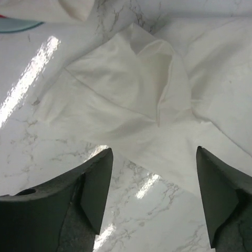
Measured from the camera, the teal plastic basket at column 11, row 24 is 18cm away.
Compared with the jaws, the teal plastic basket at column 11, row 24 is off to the left.
